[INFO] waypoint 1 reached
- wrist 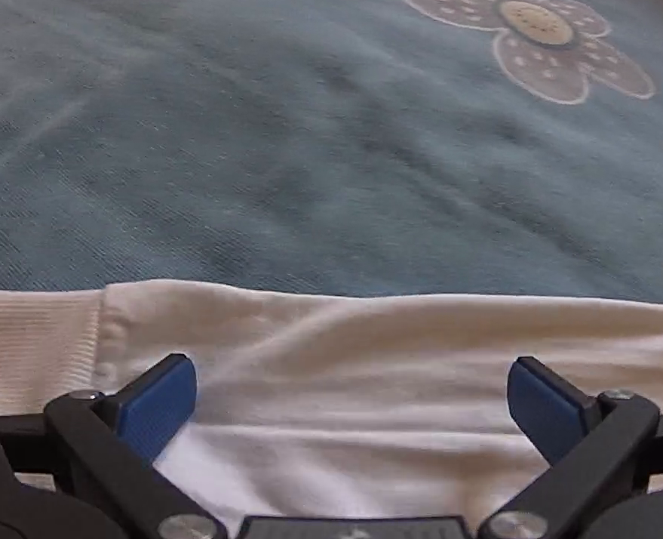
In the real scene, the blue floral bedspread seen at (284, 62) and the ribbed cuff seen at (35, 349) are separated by 175 mm, point to point.
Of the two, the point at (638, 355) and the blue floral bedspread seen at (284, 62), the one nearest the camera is the point at (638, 355).
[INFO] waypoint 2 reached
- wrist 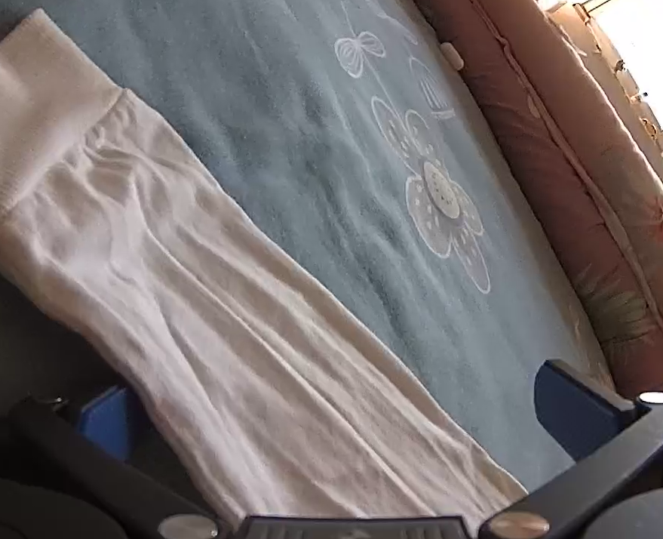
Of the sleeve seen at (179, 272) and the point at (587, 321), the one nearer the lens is the sleeve seen at (179, 272).
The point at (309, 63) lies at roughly 339 mm from the camera.
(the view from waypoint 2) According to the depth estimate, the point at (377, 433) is 218 mm from the camera.
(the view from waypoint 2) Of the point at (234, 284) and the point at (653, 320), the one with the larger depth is the point at (653, 320).
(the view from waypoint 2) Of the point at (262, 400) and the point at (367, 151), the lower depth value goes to the point at (262, 400).
